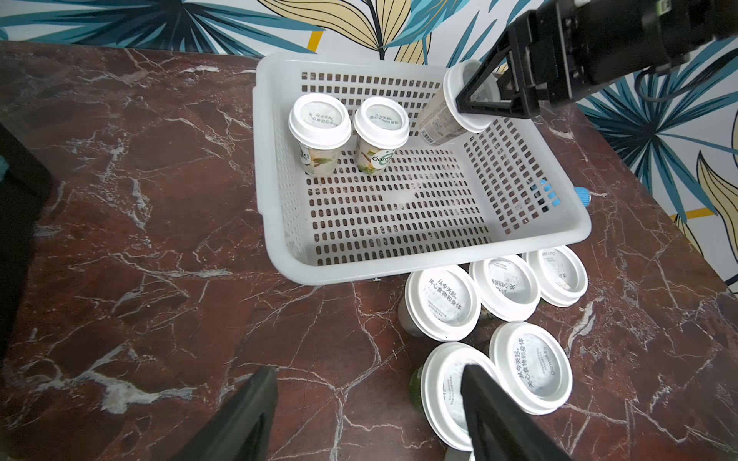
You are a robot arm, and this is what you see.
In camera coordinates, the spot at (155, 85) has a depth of 372 mm.
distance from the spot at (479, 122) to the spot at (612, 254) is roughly 361 mm
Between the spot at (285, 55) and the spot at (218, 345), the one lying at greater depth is the spot at (285, 55).
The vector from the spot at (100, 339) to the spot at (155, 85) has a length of 327 mm.
